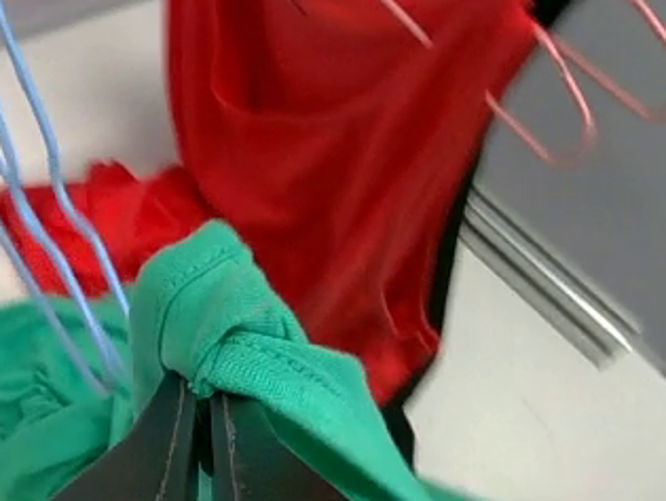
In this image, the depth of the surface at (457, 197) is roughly fifty-two centimetres.
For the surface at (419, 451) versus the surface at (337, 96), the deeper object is the surface at (419, 451).
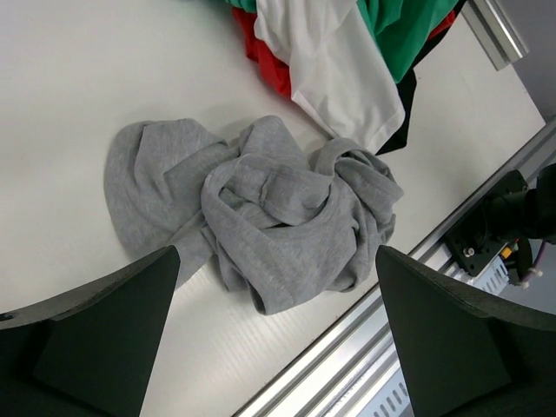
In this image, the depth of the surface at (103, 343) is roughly nine centimetres.
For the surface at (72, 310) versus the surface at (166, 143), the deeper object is the surface at (166, 143).
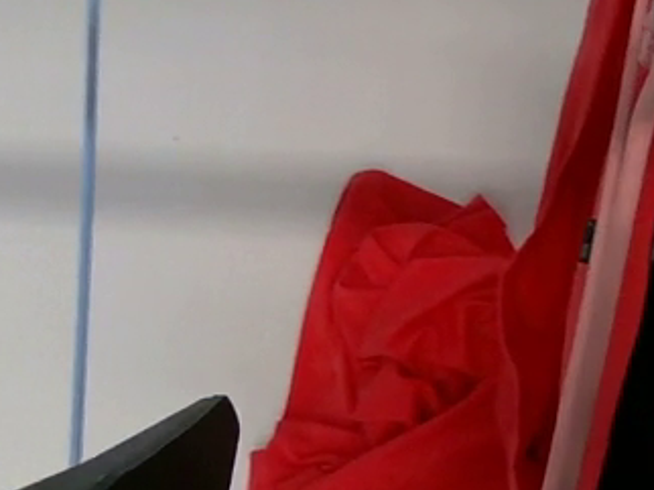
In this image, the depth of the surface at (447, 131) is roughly fifty-eight centimetres.
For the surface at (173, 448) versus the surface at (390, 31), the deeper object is the surface at (390, 31).
